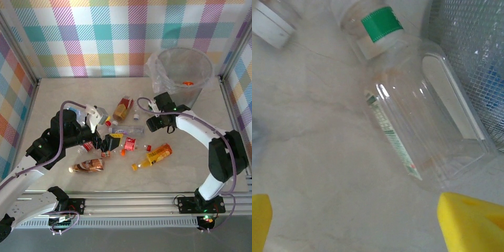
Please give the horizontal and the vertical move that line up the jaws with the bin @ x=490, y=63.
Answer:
3.4 inches right, 2.0 inches up.
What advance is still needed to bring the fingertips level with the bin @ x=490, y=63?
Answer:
2.7 inches.
